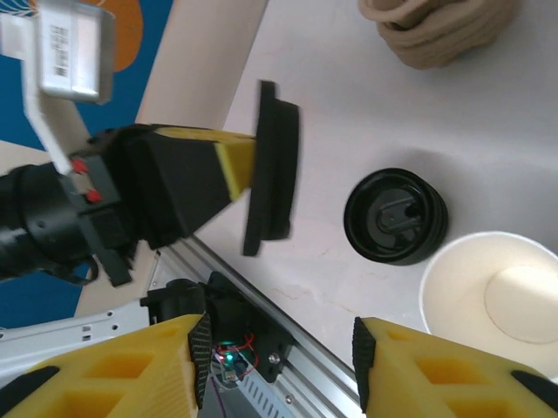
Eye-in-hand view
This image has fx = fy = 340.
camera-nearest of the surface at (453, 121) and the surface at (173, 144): surface at (173, 144)
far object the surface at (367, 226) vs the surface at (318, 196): surface at (318, 196)
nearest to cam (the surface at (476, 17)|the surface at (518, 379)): surface at (518, 379)
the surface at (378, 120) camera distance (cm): 41
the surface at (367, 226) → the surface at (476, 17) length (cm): 20
